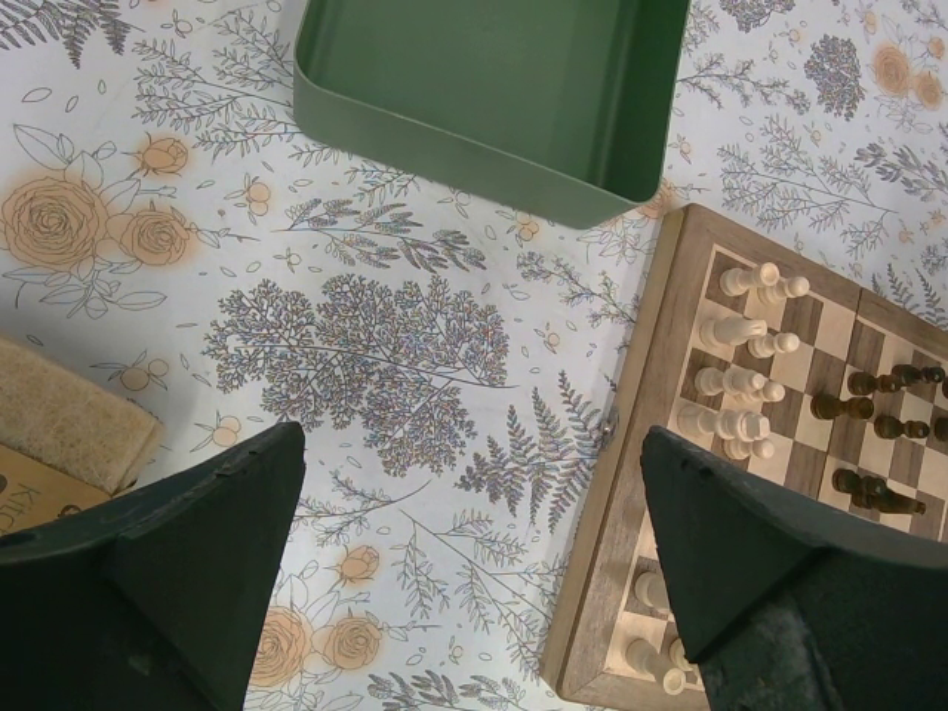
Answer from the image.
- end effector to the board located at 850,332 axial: 7.0 inches
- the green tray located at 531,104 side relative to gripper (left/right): right
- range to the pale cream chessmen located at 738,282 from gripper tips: 9.9 inches
